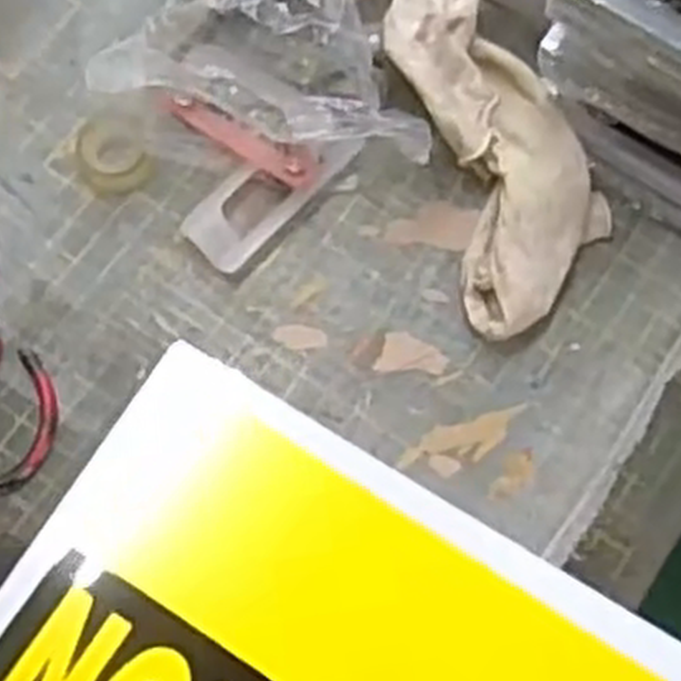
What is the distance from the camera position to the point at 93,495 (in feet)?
2.088

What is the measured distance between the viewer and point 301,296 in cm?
71.1

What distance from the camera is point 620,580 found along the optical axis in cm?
65.1

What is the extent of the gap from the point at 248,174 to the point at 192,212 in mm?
43

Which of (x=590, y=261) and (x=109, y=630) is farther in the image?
(x=590, y=261)

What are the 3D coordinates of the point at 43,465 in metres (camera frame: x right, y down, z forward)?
(-0.175, 0.074, 0.677)

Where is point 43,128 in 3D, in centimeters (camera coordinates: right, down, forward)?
(-19.8, -14.2, 76.1)

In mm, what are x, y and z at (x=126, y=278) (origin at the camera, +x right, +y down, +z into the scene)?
(-137, -40, 730)

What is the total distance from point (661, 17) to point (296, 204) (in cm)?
25.3

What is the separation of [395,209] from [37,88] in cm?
25.9

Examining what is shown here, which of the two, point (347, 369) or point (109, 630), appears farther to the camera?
point (347, 369)

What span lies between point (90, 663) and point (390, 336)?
258mm

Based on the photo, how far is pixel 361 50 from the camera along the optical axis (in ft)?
2.179

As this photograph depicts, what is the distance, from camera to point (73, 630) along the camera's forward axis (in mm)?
614

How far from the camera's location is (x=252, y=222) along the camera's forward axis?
745mm

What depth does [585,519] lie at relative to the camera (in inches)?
26.17

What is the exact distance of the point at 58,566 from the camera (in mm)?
626

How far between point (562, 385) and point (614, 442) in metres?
0.046

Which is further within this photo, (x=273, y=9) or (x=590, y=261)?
(x=590, y=261)

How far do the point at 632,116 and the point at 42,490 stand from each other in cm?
40.9

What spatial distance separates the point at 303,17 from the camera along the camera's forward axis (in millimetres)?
651
